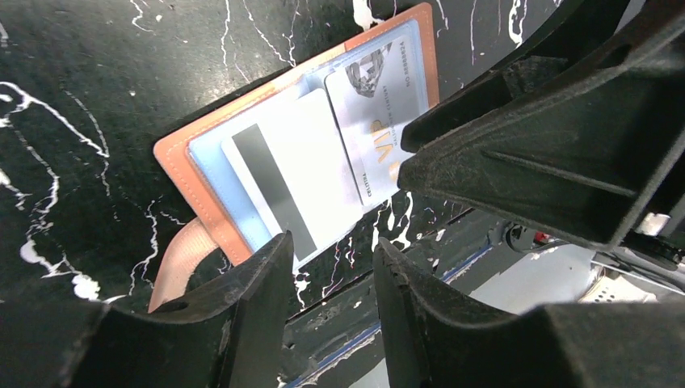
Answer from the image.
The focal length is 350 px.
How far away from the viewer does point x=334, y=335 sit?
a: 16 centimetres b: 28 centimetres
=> b: 28 centimetres
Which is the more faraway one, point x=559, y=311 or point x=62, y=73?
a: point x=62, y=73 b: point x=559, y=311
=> a: point x=62, y=73
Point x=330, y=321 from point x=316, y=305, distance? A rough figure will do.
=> 3 centimetres
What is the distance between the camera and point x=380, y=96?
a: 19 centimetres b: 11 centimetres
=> a: 19 centimetres
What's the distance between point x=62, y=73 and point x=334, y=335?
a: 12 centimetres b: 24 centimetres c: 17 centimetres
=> b: 24 centimetres
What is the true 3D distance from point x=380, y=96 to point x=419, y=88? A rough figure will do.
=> 3 centimetres
